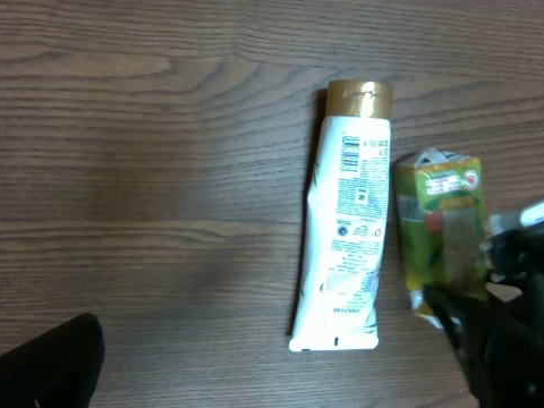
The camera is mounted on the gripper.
Pixel [180, 44] has a depth from the camera of 10.8 inches.
The real-world distance between pixel [9, 238] and pixel [373, 387] is approximately 12.3 inches.
Pixel [516, 18] has a depth from the camera of 12.0 inches.
In this image, the depth of pixel [373, 387] is roughly 12.4 inches.
Measured in 3D, the distance from pixel [219, 339] to pixel [260, 300] is 1.8 inches.
Straight-line distance, pixel [516, 18] to pixel [180, 44]: 11.1 inches.
